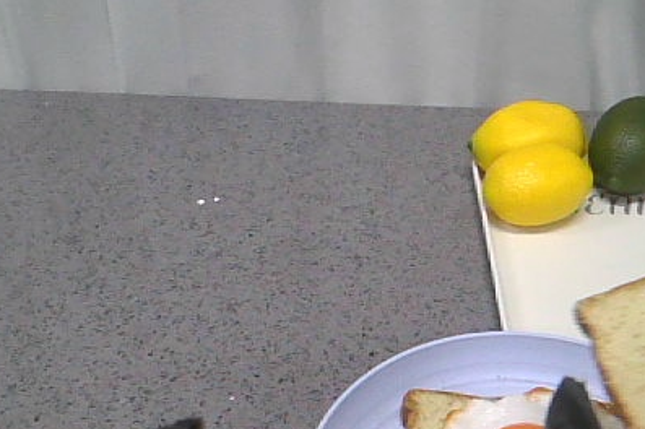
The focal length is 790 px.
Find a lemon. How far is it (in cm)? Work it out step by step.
Pixel: (533, 186)
Opposite edges: (483, 196), (591, 174)
Size in the image = √((591 − 483)² + (196 − 174)²) = 110 px
True size ≈ 7.8 cm
Depth = focal length × true size / size in the image = 790 × 7.8 / 110 = 56.0 cm
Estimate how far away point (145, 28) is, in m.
0.689
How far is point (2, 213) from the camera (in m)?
0.573
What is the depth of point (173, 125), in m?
0.691
